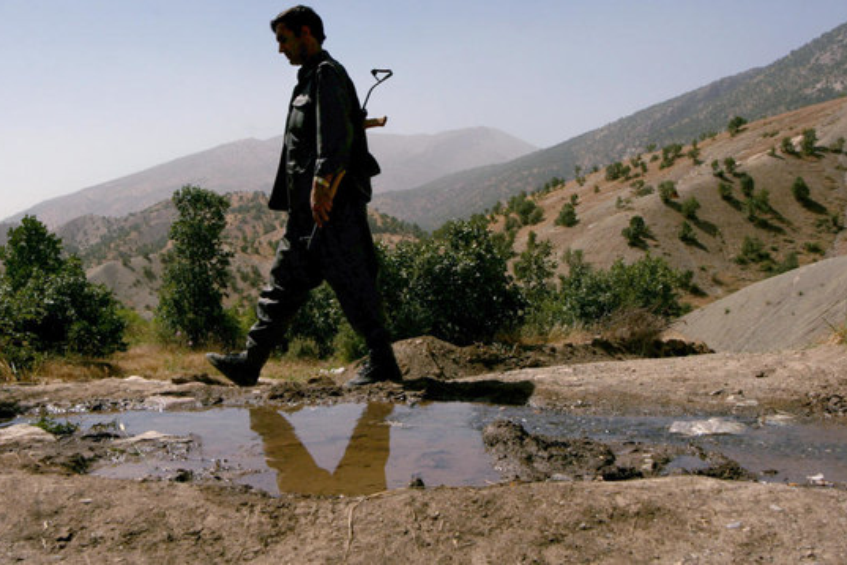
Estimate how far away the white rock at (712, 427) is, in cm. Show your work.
Edges: (668, 429), (746, 425)
Actual size ~ 37.9 cm
Size in the image = sqrt((746 - 668)**2 + (429 - 425)**2) = 78 px
Focal length ~ 660 px
Distance from the camera = focal length * actual size / size in the image = 660 * 37.9 / 78 = 320.7 cm
